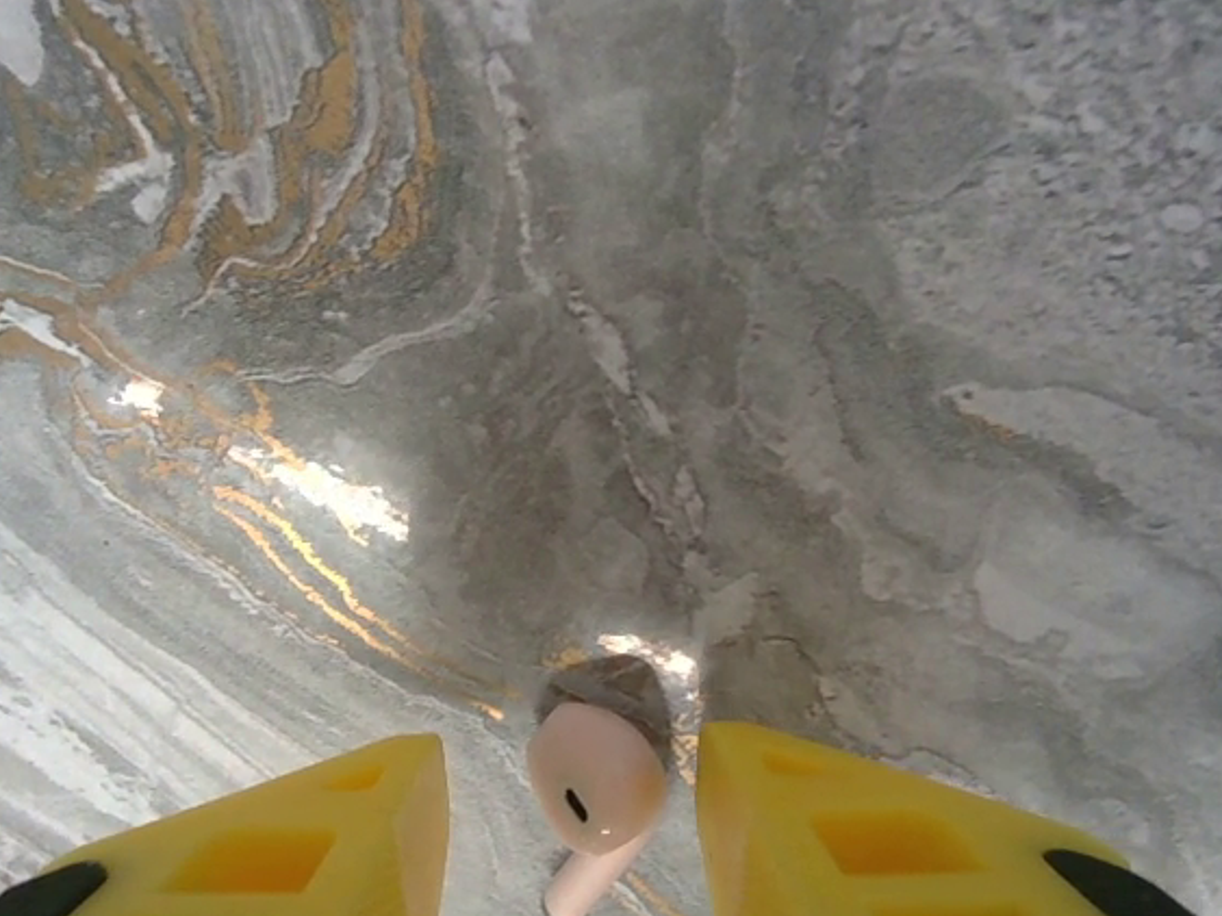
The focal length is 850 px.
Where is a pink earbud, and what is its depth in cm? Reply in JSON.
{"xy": [595, 782], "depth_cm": 9.6}
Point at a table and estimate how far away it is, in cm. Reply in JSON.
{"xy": [949, 250], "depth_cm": 7.9}
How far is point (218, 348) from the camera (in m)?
0.094
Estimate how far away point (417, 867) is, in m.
0.080
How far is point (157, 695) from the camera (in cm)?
11.2
